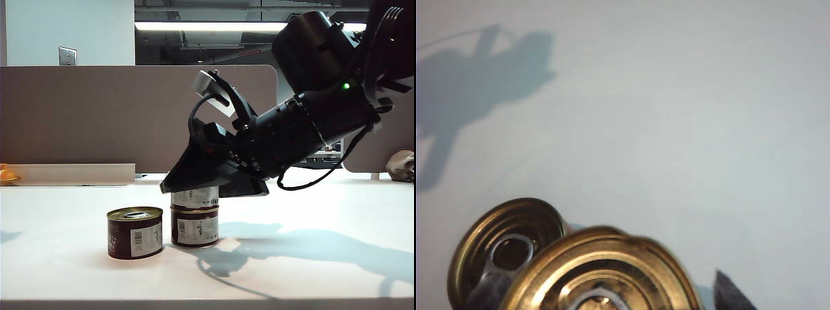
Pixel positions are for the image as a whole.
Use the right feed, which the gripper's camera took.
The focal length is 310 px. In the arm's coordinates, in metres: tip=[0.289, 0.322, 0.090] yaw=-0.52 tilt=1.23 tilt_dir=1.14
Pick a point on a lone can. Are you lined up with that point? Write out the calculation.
Lone can: pixel (505, 249)
Where the gripper would land if it went straight down: (611, 276)
Gap right in the picture: about -0.055 m
Gap up in the picture: about 0.020 m
Picture right, in the arm's axes = (cos(yaw), sin(yaw)) = (cos(-0.52), sin(-0.52)) = (0.868, -0.497)
Picture up, in the arm's axes = (-sin(yaw), cos(yaw)) = (0.497, 0.868)
Move = gap right * picture right + gap up * picture up = -0.055 * (0.868, -0.497) + 0.020 * (0.497, 0.868) = (-0.038, 0.045) m
Target = tip + move = (0.289, 0.322) + (-0.038, 0.045) = (0.251, 0.367) m
Length of the move = sqrt((-0.038)^2 + 0.045^2) = 0.059 m
Lined up (within 0.02 m)? 0.059 >= 0.02, so no
